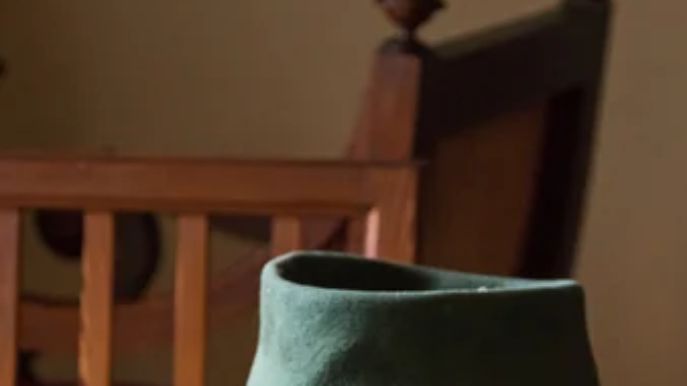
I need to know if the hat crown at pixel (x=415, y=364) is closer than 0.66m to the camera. no
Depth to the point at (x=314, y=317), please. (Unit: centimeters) 122.4cm
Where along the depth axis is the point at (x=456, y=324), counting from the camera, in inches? 47.6in
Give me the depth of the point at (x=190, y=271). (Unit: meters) 1.571m
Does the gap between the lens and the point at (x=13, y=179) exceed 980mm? yes
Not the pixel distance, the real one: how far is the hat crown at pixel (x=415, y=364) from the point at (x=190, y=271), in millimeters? 396mm
